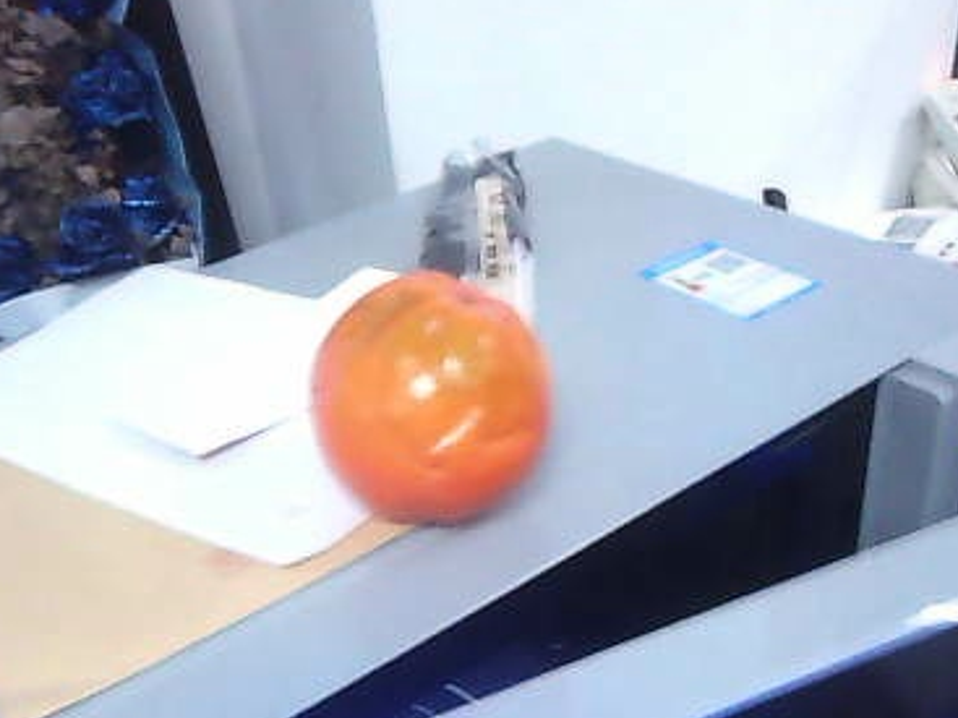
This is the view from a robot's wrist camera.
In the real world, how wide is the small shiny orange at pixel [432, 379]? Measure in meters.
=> Around 0.073 m.
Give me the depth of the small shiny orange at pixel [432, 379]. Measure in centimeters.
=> Around 34.5 cm.
